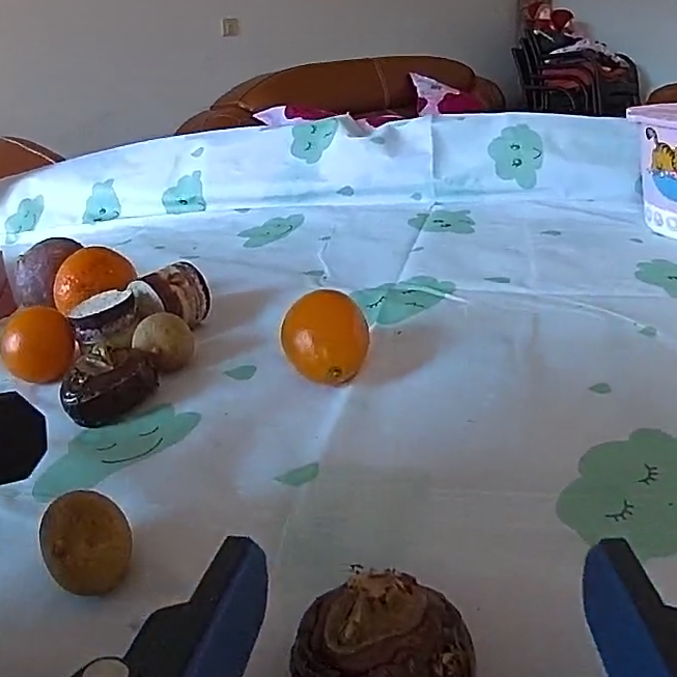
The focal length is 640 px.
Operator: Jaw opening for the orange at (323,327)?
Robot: 3.5 centimetres wide.
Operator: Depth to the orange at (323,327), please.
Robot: That's 23.5 centimetres.
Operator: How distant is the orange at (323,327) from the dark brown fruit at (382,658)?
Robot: About 14.6 centimetres apart.
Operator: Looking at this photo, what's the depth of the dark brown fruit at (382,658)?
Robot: Looks like 11.1 centimetres.
